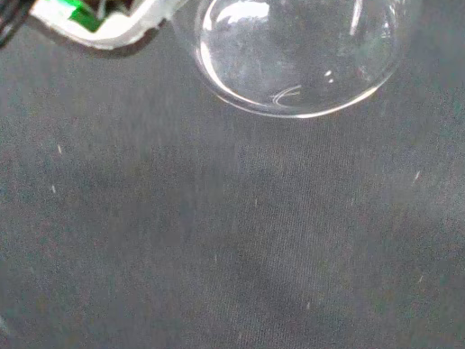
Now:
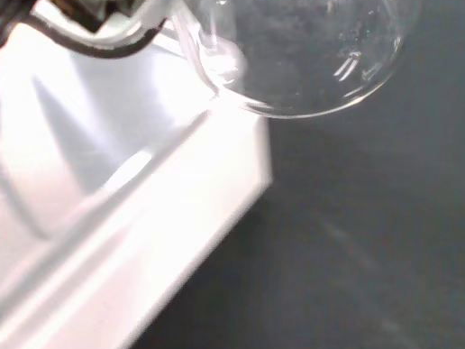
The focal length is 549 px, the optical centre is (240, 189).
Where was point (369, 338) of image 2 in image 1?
out of view
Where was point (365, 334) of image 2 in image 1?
out of view
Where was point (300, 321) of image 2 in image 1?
out of view
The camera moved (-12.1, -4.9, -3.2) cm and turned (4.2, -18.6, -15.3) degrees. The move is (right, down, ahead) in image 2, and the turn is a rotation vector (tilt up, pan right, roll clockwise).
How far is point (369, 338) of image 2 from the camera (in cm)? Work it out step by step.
Same point in image 1: out of view, so can't triangulate
Estimated depth ≈ 22.2 cm
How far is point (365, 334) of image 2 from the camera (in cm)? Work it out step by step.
Same point in image 1: out of view, so can't triangulate
Estimated depth ≈ 22.3 cm
